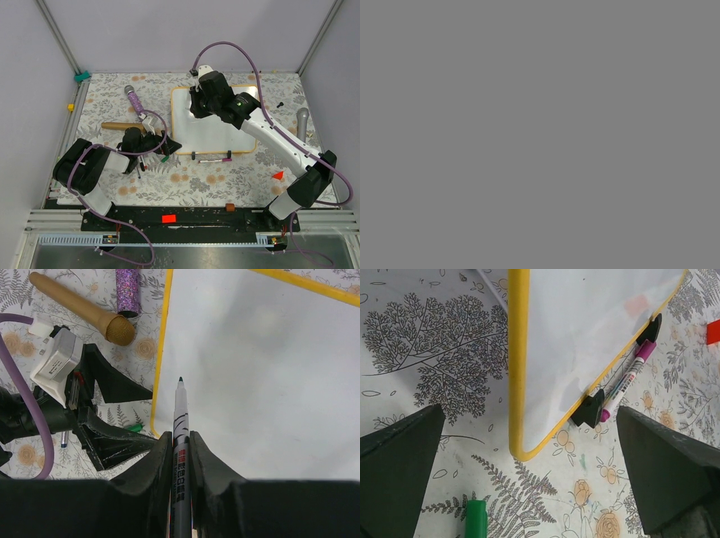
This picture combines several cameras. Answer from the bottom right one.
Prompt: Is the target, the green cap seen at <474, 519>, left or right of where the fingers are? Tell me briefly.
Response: Left, judging by the image.

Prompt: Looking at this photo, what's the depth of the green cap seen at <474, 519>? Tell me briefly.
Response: It's about 16.7 centimeters away.

